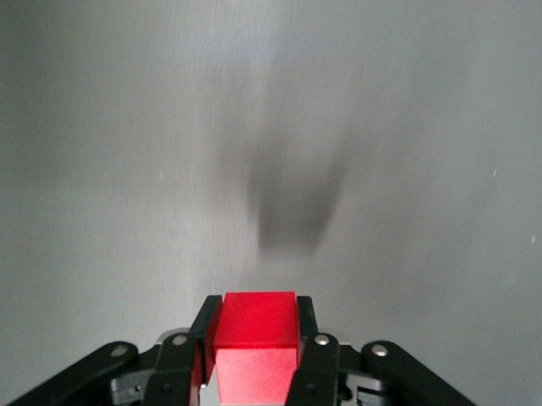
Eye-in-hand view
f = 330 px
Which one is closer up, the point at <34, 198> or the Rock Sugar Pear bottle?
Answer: Not found
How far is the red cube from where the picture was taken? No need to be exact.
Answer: Approximately 13 cm
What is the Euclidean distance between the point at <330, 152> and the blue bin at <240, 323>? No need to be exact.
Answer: Blue bin not found
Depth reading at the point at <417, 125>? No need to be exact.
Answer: Approximately 19 cm
